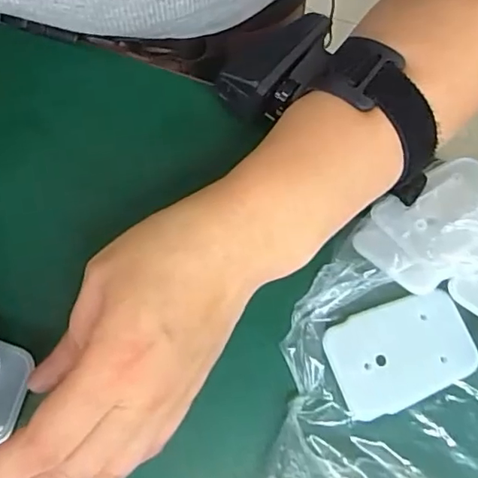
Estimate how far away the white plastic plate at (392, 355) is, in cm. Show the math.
Opposite edges: (336, 382), (466, 327)
Real size ≈ 6.7 cm
Apparent size = √((466 − 336)² + (382 − 327)²) = 141 px
Focal length ≈ 520 px
Depth = focal length × real size / apparent size = 520 × 6.7 / 141 = 24.7 cm
